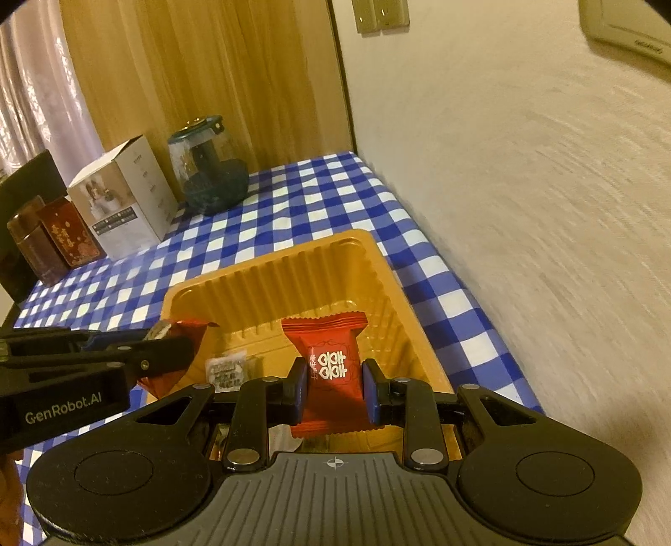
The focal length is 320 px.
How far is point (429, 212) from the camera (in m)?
0.367
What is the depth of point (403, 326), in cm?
21.6
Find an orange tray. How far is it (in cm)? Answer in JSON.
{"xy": [336, 274], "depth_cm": 31.5}
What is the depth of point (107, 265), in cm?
50.9
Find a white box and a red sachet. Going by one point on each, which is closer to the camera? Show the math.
White box: at (122, 196), depth ≈ 43.0 cm
Red sachet: at (334, 408), depth ≈ 13.0 cm
Comparison: 13.0 < 43.0
Answer: red sachet
